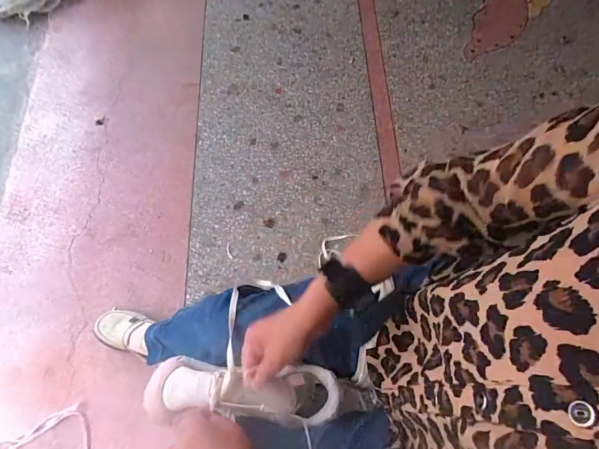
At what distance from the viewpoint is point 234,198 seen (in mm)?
1065

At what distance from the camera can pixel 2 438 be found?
0.84 metres

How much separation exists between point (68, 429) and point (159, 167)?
718mm

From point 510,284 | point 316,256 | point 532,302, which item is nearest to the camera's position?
point 532,302

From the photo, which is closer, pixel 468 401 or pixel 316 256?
pixel 468 401

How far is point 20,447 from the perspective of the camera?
0.83 metres

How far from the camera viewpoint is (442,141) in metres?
1.21

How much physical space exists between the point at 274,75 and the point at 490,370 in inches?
50.24

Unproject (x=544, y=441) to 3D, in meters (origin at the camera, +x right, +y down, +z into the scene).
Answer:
(0.133, 0.118, 0.199)

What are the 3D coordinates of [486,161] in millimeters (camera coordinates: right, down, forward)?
(164, -55, 322)

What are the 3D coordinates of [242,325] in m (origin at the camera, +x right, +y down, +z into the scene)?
(-0.079, 0.138, 0.503)

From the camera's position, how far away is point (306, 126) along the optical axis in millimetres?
1188

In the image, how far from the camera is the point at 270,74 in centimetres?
133.8

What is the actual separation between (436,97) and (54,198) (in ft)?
4.25

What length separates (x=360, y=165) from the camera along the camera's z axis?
112.8 centimetres

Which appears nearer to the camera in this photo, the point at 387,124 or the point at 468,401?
the point at 468,401

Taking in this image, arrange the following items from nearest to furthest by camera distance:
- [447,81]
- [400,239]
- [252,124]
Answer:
[400,239] → [252,124] → [447,81]

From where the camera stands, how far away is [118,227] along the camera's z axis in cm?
103.4

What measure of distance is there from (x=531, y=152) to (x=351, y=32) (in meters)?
1.38

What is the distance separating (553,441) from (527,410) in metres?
0.02

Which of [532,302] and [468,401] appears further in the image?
[468,401]

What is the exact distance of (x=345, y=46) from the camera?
1.42 m

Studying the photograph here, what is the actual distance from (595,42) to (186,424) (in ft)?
5.66
